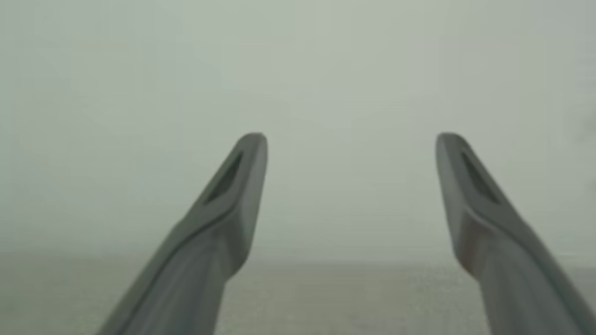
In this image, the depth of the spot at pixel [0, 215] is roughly 82 cm.
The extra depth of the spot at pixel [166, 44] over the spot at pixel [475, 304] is 24 cm.
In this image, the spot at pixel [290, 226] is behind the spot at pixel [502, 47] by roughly 16 cm.
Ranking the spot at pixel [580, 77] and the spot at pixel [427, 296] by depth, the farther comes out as the spot at pixel [580, 77].
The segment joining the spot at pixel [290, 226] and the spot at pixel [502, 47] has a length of 42 cm.
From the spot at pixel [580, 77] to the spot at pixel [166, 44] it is 59 cm.
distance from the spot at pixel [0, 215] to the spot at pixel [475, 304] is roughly 81 cm
